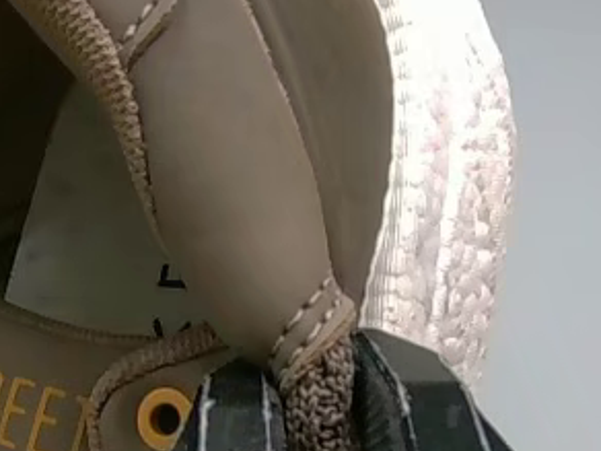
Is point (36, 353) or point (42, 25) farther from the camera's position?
point (36, 353)

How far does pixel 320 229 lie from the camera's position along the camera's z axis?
90mm

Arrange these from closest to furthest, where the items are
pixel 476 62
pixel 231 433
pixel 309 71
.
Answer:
pixel 231 433, pixel 309 71, pixel 476 62

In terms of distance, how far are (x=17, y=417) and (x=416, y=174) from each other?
70 mm

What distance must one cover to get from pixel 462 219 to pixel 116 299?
5.7 centimetres

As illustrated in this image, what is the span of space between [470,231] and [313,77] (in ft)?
0.15

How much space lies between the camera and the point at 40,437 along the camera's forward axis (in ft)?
0.37

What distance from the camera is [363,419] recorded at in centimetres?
8.5

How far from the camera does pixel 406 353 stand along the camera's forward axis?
0.284 feet

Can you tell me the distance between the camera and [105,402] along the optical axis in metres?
0.11

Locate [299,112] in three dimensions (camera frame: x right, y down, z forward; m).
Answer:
(0.000, -0.013, 0.098)

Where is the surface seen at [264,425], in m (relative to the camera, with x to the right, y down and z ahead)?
(-0.004, 0.019, 0.075)

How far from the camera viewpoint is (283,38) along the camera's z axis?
0.10m

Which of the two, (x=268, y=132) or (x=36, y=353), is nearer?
(x=268, y=132)

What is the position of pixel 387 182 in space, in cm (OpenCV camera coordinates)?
(1.1, -0.6, 11.0)

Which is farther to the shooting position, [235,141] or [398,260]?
[398,260]

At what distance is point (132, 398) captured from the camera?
0.11 metres

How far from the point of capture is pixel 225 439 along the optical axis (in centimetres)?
7.3

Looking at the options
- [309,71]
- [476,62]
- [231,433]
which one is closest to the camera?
[231,433]

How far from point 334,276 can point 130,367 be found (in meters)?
0.03

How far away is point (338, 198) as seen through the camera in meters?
0.10

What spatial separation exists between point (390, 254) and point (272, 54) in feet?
0.12
